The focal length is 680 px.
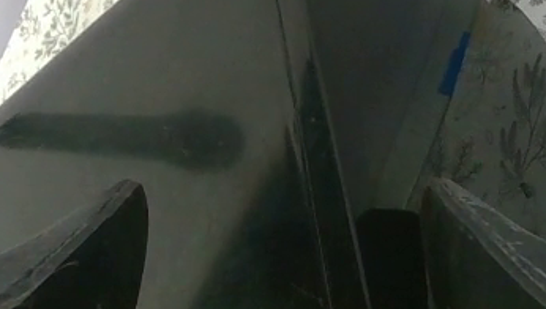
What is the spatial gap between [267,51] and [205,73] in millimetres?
23

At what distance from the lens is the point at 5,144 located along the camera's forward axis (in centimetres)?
26.4

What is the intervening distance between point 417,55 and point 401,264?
61mm

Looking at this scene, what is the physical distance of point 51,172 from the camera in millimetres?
229

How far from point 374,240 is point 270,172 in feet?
0.095

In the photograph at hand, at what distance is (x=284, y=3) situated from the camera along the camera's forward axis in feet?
0.529

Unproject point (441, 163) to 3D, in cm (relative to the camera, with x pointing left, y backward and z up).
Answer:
(-4.1, -16.6, -0.2)

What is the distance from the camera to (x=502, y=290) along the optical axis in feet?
0.298

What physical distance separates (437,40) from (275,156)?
62 millimetres

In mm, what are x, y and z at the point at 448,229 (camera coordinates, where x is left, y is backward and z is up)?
(-31, -119, -13)

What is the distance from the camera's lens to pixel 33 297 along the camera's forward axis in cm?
8.4

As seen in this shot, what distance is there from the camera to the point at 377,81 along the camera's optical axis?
0.519 feet

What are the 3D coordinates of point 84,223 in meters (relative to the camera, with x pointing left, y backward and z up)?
(0.031, -0.113, -0.011)

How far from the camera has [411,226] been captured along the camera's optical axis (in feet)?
0.465

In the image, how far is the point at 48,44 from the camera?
0.704 metres

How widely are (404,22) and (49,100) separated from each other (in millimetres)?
133

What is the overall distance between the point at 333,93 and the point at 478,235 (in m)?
0.054

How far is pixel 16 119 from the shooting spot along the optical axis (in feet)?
0.860
